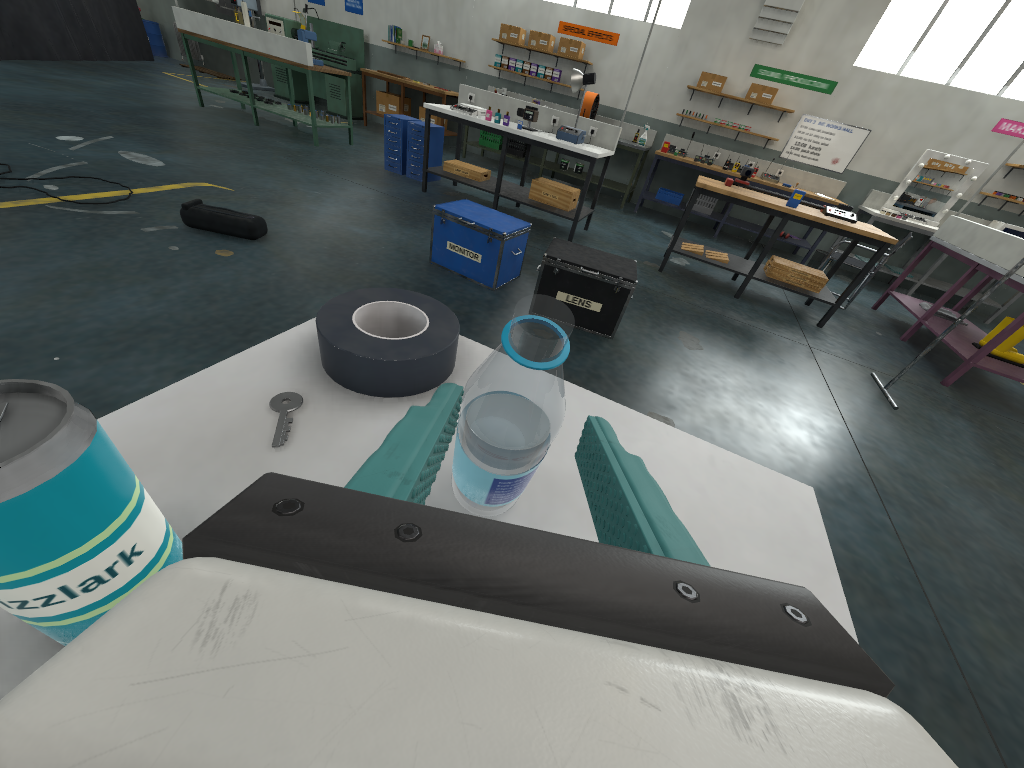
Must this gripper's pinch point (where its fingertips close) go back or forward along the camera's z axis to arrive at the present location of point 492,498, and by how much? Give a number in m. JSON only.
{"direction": "forward", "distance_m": 0.080}

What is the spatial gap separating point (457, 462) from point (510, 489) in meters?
0.041

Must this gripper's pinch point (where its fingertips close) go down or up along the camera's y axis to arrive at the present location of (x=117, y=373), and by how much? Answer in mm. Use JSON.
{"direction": "up", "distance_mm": 62}

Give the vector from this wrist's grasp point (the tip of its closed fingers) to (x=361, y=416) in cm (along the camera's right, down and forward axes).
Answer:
(-15.0, 1.2, 17.6)

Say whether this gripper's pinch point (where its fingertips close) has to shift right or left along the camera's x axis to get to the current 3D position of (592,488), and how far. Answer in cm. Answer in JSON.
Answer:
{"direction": "right", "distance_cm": 2.8}

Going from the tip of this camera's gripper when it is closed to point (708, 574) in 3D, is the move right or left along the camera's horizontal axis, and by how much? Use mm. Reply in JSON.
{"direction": "right", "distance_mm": 34}

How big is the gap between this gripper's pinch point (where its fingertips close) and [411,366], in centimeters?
21.6

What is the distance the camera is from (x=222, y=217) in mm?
2576

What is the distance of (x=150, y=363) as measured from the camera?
161.9 centimetres

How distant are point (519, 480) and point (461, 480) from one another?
4.8cm

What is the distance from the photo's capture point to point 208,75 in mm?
8223

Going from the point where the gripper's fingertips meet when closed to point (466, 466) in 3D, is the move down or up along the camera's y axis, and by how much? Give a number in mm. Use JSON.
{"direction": "down", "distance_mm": 35}

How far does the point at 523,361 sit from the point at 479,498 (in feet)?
0.469

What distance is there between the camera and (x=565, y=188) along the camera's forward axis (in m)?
4.173

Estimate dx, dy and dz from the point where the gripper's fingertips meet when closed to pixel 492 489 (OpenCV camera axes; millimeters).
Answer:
(-17, 52, 66)

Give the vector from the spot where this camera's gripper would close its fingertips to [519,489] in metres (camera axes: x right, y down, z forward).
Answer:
(0.001, 0.056, 0.080)

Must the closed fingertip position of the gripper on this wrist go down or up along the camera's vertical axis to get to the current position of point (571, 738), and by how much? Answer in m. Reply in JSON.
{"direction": "down", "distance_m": 0.019}

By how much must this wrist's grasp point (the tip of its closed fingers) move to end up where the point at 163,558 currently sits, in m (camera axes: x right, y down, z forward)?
(-0.186, 0.072, 0.010)

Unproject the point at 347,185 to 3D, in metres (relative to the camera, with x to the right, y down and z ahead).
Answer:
(-1.823, -2.200, 4.138)

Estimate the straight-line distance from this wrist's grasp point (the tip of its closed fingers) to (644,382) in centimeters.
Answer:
225.9
